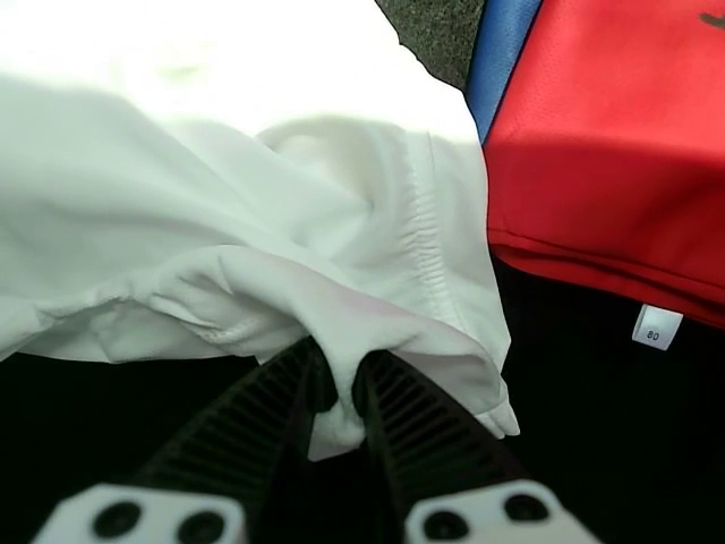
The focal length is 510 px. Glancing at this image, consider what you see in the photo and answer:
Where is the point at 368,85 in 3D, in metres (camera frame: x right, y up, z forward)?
(0.004, 0.058, 0.167)

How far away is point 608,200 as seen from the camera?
17.2cm

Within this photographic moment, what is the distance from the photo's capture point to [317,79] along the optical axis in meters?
0.17

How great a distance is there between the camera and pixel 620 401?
0.738 feet

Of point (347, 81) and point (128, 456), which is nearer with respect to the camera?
point (347, 81)

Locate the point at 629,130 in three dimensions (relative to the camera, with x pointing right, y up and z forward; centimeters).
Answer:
(8.9, 4.4, 16.9)

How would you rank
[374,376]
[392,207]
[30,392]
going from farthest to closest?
[30,392] → [392,207] → [374,376]

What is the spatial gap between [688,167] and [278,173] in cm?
13.4

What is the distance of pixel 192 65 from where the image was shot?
169 mm

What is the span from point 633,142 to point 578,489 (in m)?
0.15

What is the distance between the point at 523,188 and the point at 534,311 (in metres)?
0.07

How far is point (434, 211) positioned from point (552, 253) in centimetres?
4.5

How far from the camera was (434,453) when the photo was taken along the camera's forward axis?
3.61 inches

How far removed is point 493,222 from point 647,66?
7.0 cm

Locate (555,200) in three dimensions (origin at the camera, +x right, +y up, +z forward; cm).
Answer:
(6.6, 2.2, 17.2)

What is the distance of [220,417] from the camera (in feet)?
0.33

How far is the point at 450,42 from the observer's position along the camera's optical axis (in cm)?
20.9

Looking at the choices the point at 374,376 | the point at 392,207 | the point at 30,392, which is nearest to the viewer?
the point at 374,376

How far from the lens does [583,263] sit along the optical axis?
18.1cm

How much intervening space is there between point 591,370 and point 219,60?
19.2cm

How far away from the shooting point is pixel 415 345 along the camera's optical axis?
140 mm

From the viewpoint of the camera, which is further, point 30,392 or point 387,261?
point 30,392

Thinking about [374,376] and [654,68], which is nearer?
[374,376]
